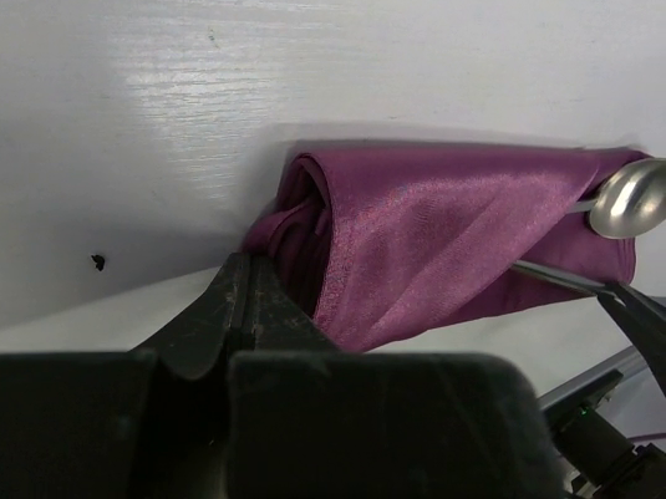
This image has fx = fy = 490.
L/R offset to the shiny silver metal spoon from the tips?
right by 0.184 m

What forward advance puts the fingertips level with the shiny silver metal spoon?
0.069 m

